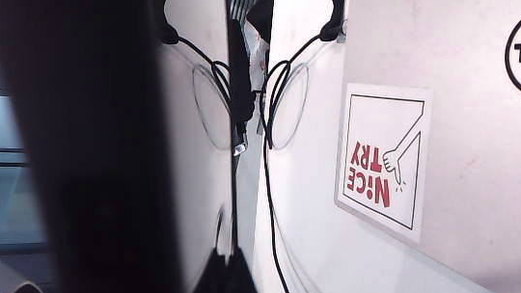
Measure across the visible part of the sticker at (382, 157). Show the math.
Real size: about 9.0 cm
Edge pixels: (377, 221), (389, 87)
Size in the image = sqrt((389 - 377)^2 + (221 - 87)^2) = 135 px
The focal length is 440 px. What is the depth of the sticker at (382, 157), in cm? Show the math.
Depth = focal length * real size / size in the image = 440 * 9.0 / 135 = 29.3 cm
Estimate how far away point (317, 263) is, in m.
0.398
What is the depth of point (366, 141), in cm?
30.9
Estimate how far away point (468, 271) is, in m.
0.223
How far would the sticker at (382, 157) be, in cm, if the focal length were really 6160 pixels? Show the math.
Depth = focal length * real size / size in the image = 6160 * 9.0 / 135 = 410.7 cm
